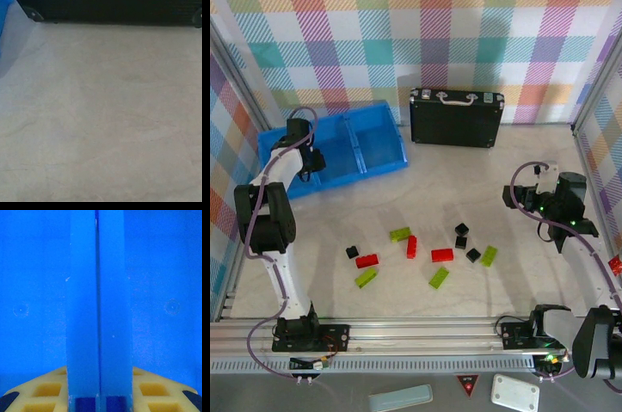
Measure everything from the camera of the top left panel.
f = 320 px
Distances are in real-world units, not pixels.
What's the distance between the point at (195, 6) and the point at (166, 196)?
21.6 centimetres

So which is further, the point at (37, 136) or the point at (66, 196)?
The point at (37, 136)

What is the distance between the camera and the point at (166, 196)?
27.9 centimetres

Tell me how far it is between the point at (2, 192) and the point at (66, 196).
7.6 centimetres

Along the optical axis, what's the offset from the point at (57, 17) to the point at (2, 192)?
-12.3 centimetres

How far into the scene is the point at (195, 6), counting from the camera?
35.3 centimetres

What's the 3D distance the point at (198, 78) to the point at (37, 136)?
19.8 centimetres

